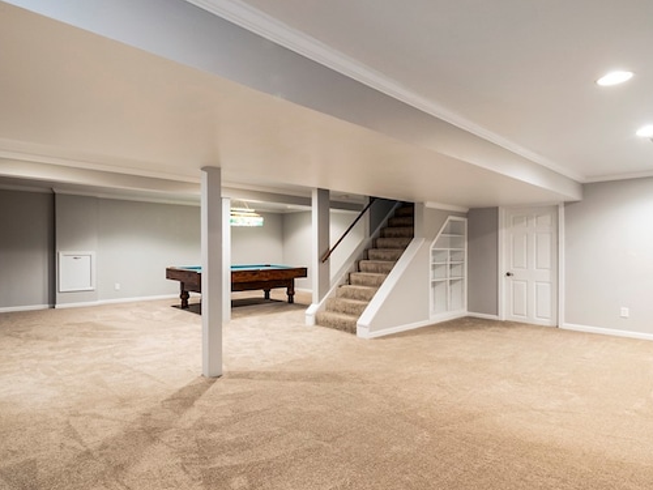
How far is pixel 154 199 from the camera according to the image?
868 centimetres

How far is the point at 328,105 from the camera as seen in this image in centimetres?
217

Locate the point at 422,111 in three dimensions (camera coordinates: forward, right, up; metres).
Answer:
(2.85, 0.67, 0.94)

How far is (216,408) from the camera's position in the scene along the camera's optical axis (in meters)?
2.95

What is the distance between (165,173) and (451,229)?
482cm

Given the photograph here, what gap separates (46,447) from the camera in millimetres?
2318

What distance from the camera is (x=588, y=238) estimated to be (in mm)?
5983

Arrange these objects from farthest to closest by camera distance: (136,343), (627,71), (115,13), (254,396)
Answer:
1. (136,343)
2. (254,396)
3. (627,71)
4. (115,13)

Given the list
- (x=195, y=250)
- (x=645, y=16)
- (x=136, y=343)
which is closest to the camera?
(x=645, y=16)

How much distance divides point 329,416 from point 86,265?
7.01 m

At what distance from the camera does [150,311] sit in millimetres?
7206

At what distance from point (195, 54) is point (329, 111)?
79 cm

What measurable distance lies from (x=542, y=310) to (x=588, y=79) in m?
4.83

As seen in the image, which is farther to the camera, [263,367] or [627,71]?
[263,367]

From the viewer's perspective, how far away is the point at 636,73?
245cm

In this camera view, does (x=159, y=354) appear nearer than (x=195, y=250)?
Yes

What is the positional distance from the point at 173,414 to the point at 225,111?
2.15 metres

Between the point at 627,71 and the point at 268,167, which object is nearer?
the point at 627,71

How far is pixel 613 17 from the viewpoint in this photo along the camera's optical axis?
6.06ft

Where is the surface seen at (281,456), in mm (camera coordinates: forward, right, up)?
(2281, -267, -1242)

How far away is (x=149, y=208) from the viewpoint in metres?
8.88

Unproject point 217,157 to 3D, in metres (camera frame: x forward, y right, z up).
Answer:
(3.38, -0.94, 0.75)

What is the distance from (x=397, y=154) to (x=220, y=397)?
2.41m
